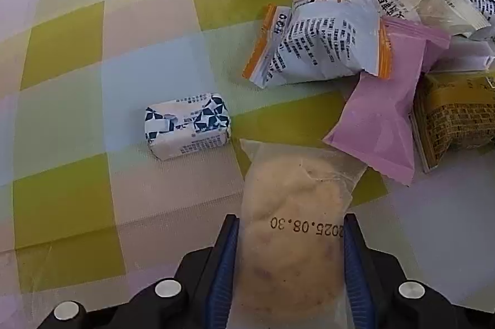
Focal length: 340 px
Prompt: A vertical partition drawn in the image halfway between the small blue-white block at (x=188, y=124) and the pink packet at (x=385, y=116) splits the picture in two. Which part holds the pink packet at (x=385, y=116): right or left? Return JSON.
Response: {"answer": "right"}

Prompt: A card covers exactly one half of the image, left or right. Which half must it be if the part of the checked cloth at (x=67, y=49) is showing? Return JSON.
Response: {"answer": "right"}

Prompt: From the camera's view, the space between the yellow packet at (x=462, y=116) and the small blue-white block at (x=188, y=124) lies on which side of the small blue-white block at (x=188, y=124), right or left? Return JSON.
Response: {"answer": "right"}

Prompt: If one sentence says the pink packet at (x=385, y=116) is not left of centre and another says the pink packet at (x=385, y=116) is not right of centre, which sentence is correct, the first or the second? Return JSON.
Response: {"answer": "the first"}

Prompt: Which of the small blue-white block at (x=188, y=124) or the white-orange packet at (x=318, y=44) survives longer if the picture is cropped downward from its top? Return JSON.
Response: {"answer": "the small blue-white block"}

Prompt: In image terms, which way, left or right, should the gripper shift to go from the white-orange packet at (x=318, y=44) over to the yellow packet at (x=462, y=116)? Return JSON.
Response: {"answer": "right"}

